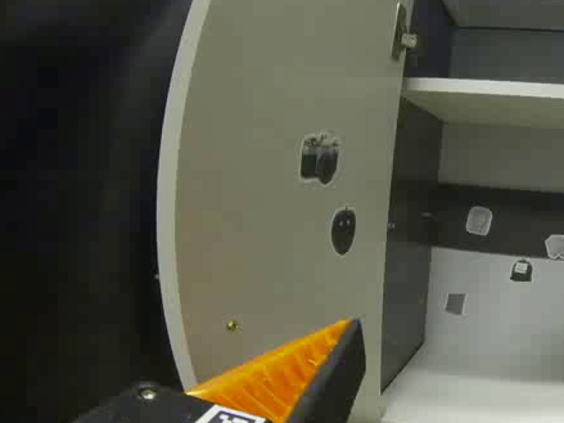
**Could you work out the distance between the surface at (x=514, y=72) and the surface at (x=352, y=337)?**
approx 605 mm

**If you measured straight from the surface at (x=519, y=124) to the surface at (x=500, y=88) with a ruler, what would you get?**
The distance is about 216 mm.

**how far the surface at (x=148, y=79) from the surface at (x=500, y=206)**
I'd say 684 mm.

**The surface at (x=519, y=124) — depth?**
523 mm from the camera.

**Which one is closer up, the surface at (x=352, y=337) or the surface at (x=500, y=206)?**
Looks like the surface at (x=352, y=337).

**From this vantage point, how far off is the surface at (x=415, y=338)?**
Around 654 mm.

